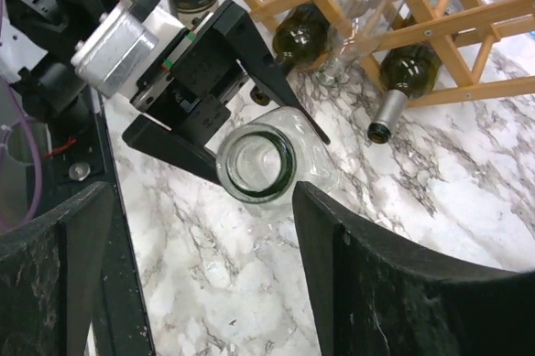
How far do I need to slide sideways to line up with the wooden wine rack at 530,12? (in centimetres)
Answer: 31.2 right
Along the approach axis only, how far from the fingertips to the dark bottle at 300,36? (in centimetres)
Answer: 37.4
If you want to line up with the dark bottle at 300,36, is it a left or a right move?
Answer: right
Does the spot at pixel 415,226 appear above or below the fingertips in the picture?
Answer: below
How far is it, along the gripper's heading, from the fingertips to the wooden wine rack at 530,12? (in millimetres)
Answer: 260
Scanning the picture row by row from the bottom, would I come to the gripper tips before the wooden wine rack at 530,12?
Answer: yes
